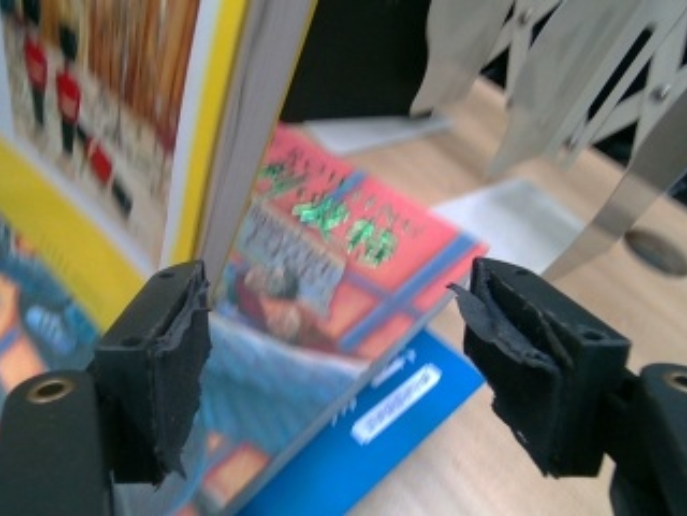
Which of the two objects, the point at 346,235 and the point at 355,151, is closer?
the point at 346,235

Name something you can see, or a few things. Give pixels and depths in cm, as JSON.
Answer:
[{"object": "yellow cover", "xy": [71, 138], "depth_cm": 13.8}]

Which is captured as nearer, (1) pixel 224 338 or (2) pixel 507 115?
(1) pixel 224 338

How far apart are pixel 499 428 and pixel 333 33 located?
259 millimetres

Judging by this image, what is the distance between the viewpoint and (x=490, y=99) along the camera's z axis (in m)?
0.475

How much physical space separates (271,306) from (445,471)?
108mm

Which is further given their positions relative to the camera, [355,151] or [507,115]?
[507,115]

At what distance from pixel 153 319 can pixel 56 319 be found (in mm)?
110

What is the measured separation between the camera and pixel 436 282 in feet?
0.665

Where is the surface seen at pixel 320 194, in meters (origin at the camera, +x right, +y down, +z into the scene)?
(-0.011, -0.030, 0.224)

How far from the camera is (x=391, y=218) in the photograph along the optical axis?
0.222 metres

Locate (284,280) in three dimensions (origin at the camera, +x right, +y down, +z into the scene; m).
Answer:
(-0.024, 0.009, 0.184)

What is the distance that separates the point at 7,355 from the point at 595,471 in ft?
0.525

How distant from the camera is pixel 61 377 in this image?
6.1cm

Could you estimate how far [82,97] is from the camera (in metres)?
0.129

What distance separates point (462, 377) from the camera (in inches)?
7.69

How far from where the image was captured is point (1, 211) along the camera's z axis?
6.95 inches

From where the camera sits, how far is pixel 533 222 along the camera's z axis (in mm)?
346
